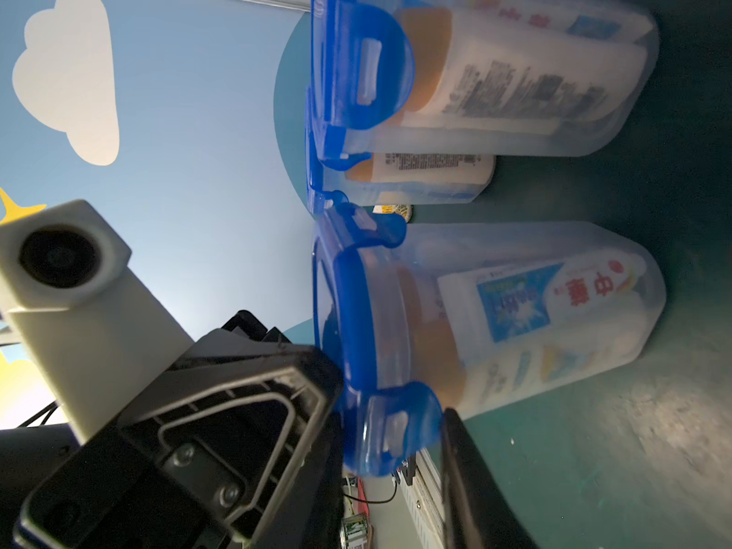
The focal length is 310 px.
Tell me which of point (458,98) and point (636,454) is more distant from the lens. point (636,454)
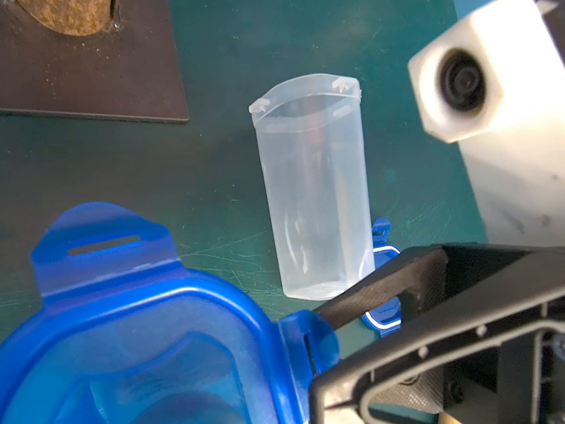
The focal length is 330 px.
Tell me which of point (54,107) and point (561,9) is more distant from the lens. point (54,107)
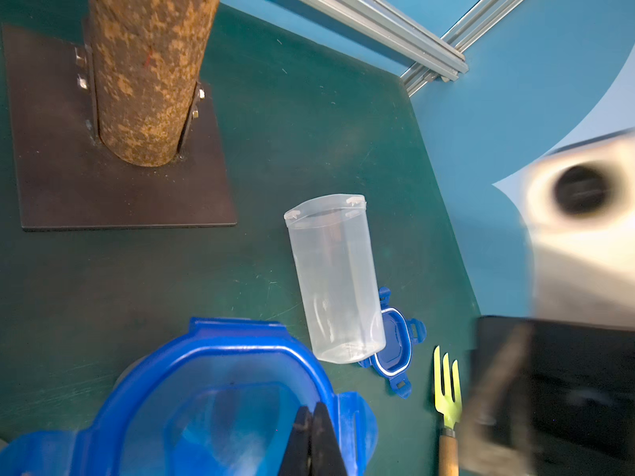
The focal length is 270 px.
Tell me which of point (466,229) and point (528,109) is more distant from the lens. point (466,229)
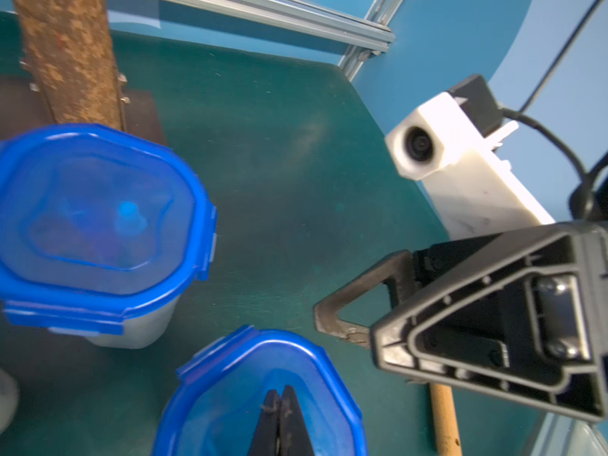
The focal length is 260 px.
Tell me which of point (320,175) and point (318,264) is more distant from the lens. point (320,175)
